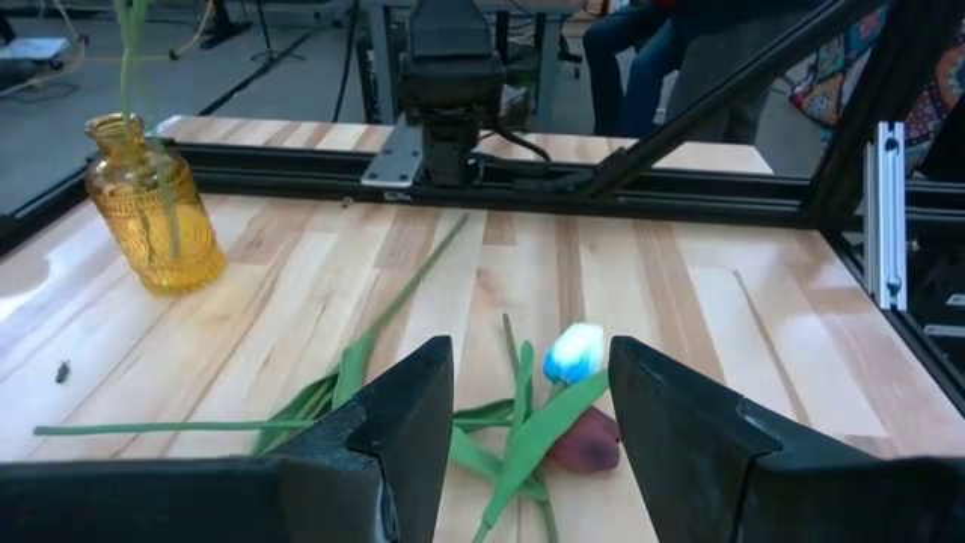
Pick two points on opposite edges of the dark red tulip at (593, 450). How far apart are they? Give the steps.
Real size ≈ 3.0 cm
Edges: (570, 428), (612, 468)
Apparent size = √((612 - 570)² + (468 - 428)²) = 58 px
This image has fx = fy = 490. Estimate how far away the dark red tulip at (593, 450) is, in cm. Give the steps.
Depth = focal length × real size / apparent size = 490 × 3.0 / 58 = 25.3 cm
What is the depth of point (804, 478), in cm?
5.0
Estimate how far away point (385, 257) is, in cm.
42.0
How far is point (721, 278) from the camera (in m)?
0.405
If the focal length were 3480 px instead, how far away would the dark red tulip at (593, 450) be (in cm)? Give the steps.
Depth = focal length × real size / apparent size = 3480 × 3.0 / 58 = 180.0 cm
